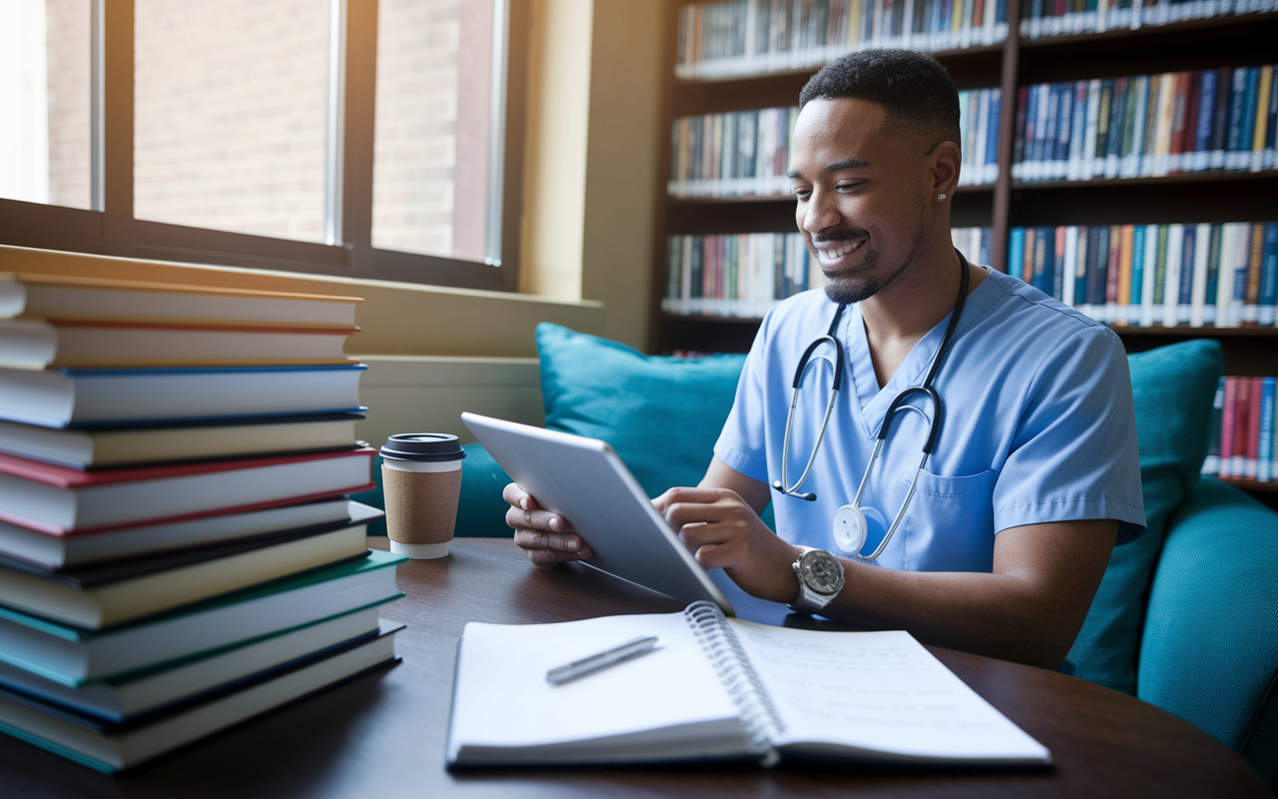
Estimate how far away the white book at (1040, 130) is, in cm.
222.9
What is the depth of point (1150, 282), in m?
2.15
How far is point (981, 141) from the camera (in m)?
2.32
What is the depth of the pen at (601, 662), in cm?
57.9
